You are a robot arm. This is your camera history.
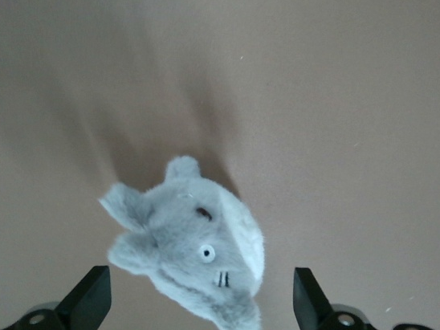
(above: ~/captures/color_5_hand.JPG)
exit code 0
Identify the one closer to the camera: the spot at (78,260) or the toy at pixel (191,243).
the toy at pixel (191,243)

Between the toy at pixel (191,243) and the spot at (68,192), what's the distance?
11.0 cm

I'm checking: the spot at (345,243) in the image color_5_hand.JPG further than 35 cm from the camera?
no

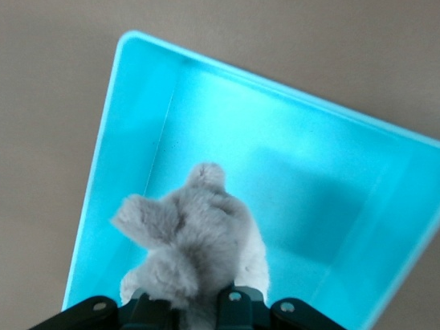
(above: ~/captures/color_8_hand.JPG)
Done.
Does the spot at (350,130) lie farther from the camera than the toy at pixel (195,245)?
yes

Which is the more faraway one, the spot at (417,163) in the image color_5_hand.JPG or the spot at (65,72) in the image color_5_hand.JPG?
the spot at (417,163) in the image color_5_hand.JPG

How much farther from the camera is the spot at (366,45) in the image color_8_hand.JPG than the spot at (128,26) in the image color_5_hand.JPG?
7.0 cm

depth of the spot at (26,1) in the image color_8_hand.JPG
33.2 cm

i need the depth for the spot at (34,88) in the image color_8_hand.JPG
35.7 cm

